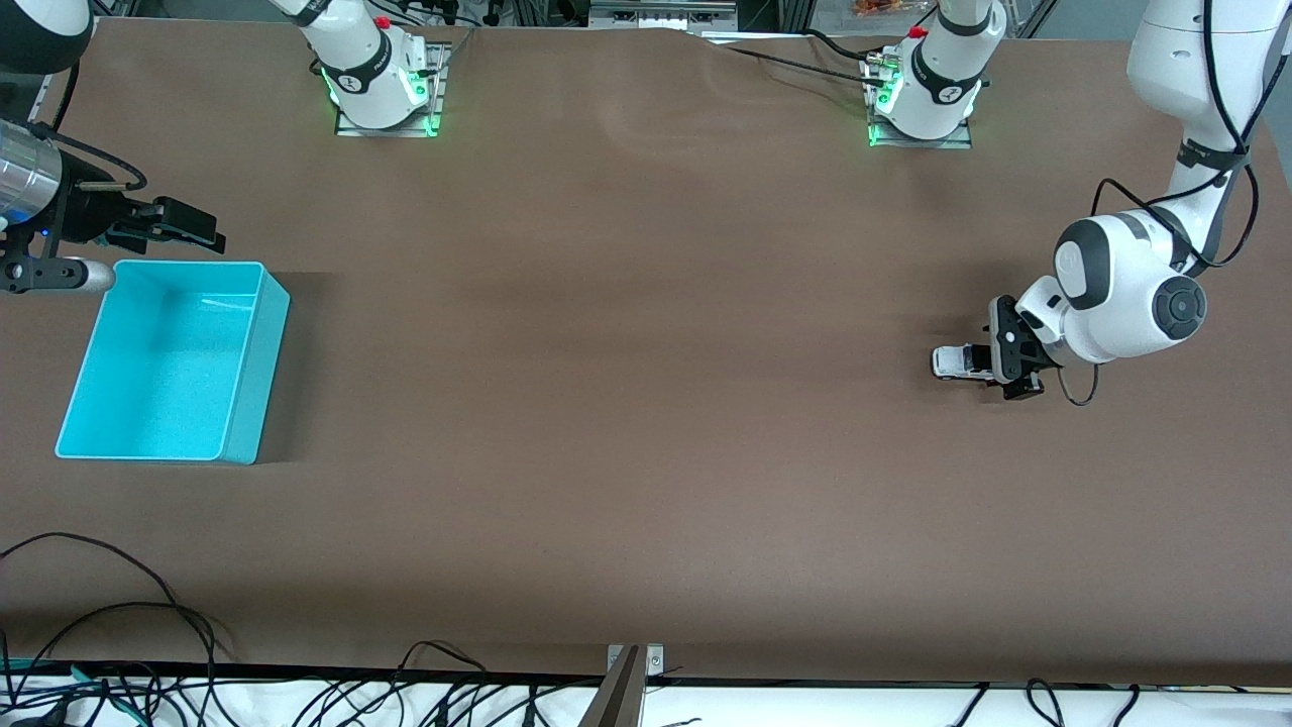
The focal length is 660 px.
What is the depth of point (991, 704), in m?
0.949
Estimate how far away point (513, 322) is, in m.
1.128
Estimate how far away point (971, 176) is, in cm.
121.7
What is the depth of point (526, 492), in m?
1.037
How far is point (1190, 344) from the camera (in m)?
1.122
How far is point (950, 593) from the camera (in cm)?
98.9
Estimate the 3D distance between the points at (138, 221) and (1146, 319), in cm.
105.0
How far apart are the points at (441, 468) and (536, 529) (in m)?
0.182
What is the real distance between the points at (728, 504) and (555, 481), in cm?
27.4
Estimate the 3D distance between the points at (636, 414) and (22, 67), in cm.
80.2
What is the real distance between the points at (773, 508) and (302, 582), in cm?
72.6
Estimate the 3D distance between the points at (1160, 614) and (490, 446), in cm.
104.8
